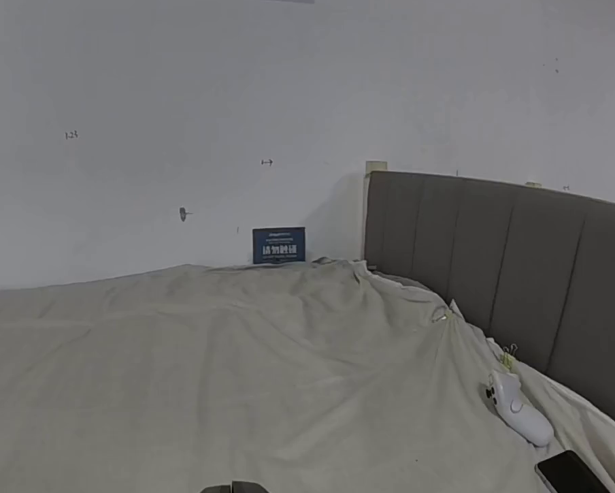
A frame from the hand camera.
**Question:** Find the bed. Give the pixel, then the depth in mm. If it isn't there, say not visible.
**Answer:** column 79, row 378, 504 mm

